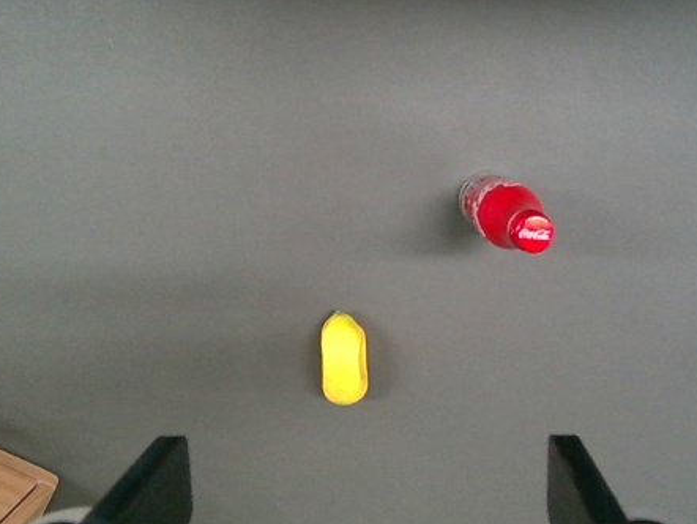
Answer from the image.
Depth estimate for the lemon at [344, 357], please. 57.3 cm
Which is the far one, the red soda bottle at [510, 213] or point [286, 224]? point [286, 224]
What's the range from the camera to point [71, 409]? 65.0 cm
